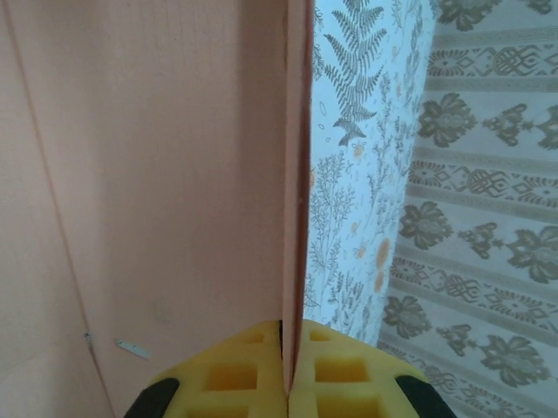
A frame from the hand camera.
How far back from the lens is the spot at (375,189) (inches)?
14.5 inches
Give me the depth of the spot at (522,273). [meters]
0.403 meters
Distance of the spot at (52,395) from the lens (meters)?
0.155 meters
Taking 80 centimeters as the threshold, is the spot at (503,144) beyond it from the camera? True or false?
false
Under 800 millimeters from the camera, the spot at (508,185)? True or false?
true
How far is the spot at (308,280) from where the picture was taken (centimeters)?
30.1 centimeters
